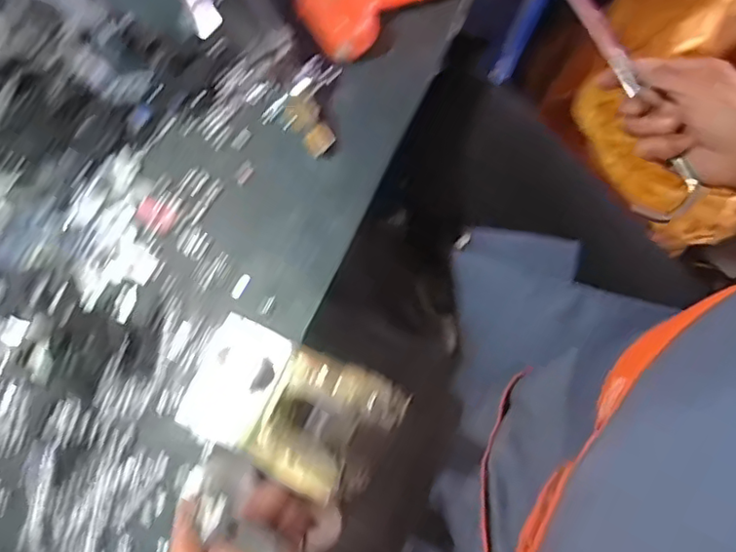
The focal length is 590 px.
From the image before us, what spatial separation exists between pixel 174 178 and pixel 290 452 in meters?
0.235

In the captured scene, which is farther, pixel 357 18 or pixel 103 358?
pixel 357 18

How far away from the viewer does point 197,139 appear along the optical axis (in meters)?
0.471

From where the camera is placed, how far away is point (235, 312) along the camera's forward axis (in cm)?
42.4

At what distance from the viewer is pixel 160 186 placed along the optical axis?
460 mm

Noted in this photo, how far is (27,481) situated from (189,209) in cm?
22.0

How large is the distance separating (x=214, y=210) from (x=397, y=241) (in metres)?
0.482

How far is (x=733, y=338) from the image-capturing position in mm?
265

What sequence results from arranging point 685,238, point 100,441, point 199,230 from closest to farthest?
point 100,441 → point 199,230 → point 685,238

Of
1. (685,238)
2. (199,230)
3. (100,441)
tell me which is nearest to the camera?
(100,441)

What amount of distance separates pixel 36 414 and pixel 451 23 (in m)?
0.434

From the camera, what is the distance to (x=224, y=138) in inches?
18.41

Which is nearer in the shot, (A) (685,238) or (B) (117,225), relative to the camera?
(B) (117,225)

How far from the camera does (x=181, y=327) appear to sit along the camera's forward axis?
0.420m

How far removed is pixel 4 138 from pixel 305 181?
240 millimetres

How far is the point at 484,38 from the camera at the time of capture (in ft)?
3.071

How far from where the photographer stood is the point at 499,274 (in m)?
0.543

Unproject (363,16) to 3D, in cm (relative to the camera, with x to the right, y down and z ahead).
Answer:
(-0.4, -20.4, 46.2)

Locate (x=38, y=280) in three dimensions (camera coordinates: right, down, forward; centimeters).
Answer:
(-24.5, 0.3, 43.5)

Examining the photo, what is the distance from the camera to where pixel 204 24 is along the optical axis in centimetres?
43.8

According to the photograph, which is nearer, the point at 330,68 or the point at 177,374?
the point at 177,374

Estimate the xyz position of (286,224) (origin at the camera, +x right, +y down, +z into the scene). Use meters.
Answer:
(-0.064, -0.040, 0.456)

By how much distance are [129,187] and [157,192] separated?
24mm
